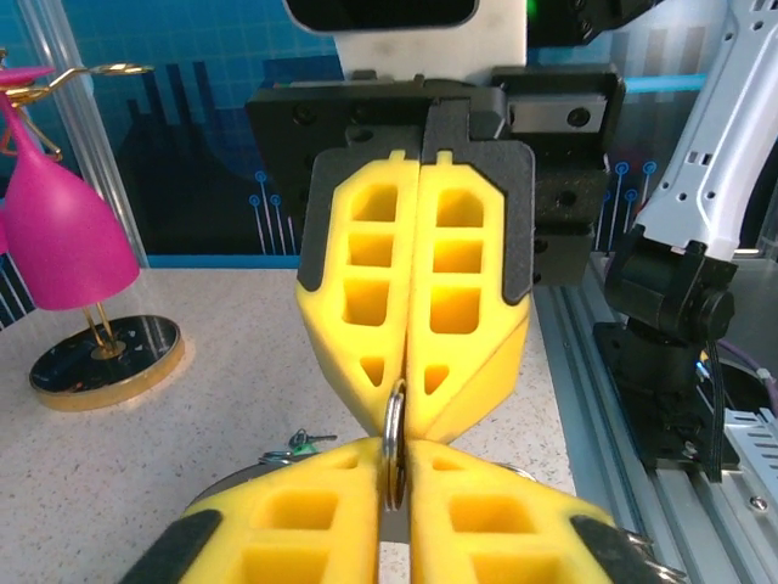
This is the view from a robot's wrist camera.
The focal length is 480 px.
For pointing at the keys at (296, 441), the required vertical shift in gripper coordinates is down.
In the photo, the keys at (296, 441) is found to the left of the gripper.
